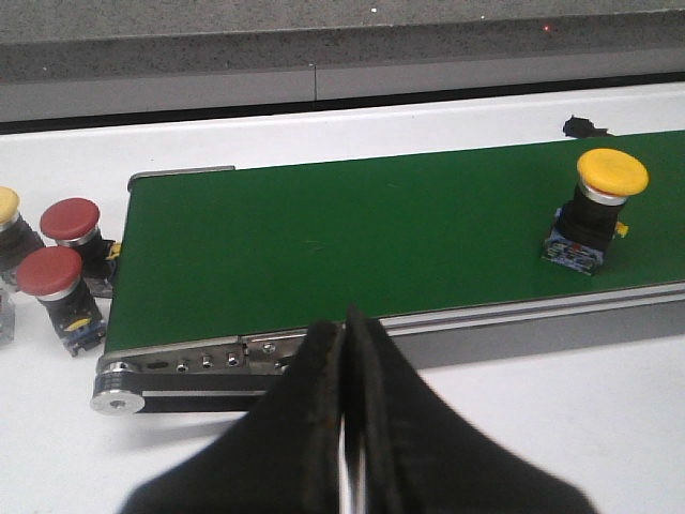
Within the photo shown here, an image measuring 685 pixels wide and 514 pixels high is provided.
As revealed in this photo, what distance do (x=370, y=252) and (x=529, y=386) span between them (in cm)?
14.4

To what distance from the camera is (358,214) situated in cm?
37.6

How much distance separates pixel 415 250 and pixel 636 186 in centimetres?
13.4

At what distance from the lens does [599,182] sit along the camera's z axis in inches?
11.65

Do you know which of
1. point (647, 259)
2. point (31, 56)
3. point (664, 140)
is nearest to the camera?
point (647, 259)

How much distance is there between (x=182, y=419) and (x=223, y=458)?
307mm

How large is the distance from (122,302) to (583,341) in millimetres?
318

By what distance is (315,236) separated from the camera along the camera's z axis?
0.36m

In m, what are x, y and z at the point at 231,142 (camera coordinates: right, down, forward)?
(-0.114, -0.092, 0.538)

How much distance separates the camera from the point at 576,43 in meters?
0.56

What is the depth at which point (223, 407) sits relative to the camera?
1.032 ft

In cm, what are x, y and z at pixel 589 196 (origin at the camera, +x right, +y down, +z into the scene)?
(14.3, -2.1, 30.7)

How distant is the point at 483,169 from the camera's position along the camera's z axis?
0.41m

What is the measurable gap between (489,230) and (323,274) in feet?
0.40

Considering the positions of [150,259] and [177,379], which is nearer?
[177,379]

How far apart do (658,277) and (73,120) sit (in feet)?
1.78

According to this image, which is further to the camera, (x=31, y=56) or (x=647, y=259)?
(x=31, y=56)

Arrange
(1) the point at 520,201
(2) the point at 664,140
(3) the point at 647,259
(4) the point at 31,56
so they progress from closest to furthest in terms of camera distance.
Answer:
(3) the point at 647,259
(1) the point at 520,201
(2) the point at 664,140
(4) the point at 31,56

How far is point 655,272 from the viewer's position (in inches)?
13.52

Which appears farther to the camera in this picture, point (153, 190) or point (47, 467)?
point (153, 190)

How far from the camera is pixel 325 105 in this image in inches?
23.02

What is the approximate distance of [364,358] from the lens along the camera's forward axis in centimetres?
9.8

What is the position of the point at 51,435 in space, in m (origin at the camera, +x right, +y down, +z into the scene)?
(-0.185, 0.128, 0.335)
